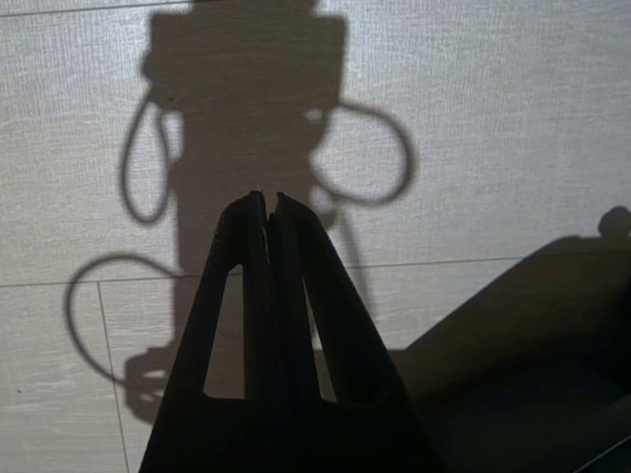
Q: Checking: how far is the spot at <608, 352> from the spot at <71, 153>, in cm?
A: 44.3cm
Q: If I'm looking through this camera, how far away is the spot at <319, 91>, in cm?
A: 42.9cm
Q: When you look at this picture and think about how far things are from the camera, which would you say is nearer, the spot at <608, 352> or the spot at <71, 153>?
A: the spot at <71, 153>
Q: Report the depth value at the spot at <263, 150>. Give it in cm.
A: 43.8cm
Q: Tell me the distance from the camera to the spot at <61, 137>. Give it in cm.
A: 41.3cm
